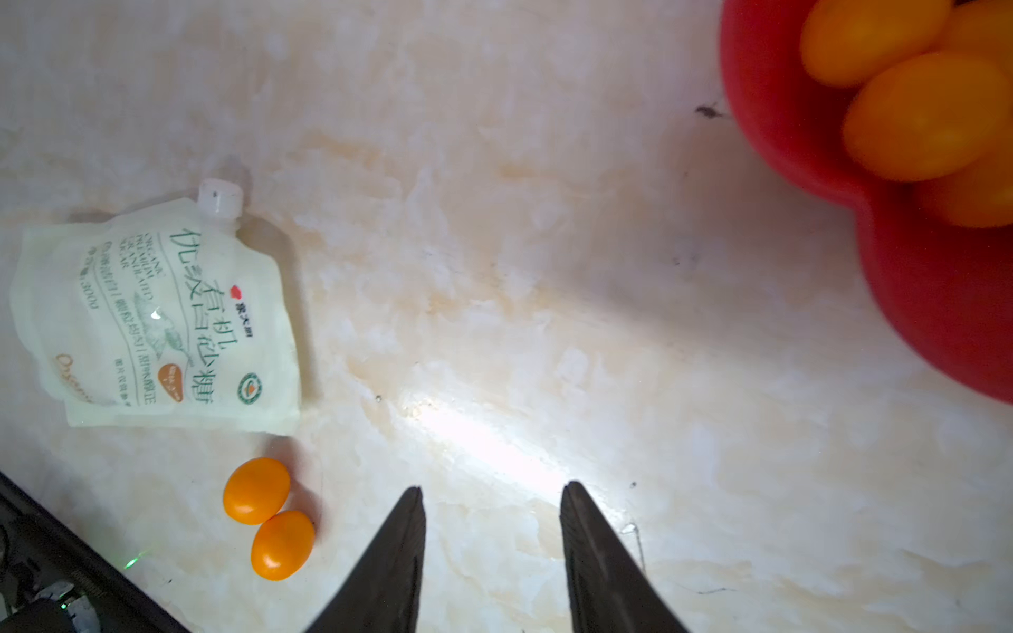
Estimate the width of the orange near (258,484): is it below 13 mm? no
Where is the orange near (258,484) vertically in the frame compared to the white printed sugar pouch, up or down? down
